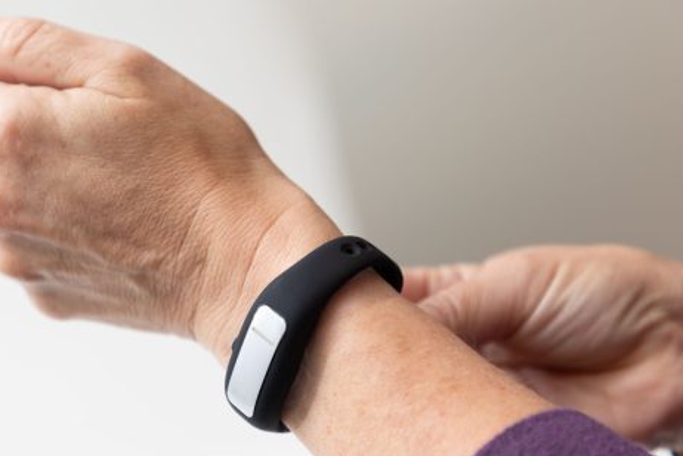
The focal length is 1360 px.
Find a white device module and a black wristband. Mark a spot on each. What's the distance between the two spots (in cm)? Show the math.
White device module: at (255, 359), depth ≈ 41.0 cm
Black wristband: at (291, 326), depth ≈ 40.6 cm
Offset in the image plane ≈ 1.5 cm
Depth offset = 41.0 − 40.6 = 0.4 cm
Distance = √(offset in the image plane² + depth offset²) = √(1.5² + 0.4²) = 1.6 cm
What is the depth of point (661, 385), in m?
0.58
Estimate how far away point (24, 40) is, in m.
0.46
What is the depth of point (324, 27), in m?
0.62
